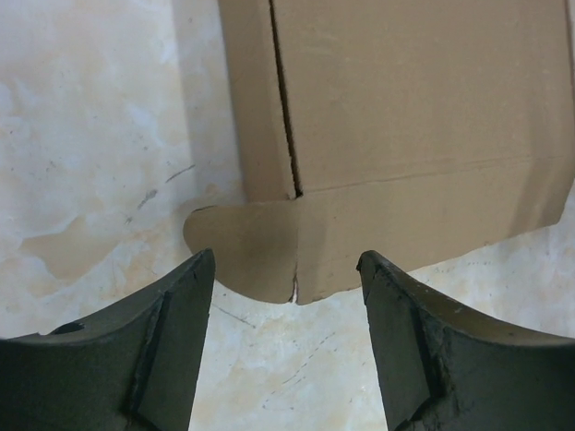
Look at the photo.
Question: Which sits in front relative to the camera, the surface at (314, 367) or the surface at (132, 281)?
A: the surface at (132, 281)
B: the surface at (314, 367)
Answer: A: the surface at (132, 281)

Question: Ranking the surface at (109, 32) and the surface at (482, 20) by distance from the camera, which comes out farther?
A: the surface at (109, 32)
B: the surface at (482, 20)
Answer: B: the surface at (482, 20)

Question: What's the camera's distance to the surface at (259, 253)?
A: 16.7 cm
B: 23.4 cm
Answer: A: 16.7 cm

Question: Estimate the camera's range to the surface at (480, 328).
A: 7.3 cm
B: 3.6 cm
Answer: A: 7.3 cm

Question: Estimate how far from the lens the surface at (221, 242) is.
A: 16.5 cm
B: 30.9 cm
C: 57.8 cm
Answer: A: 16.5 cm

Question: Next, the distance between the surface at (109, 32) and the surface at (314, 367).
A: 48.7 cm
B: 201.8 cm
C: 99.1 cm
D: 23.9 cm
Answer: D: 23.9 cm

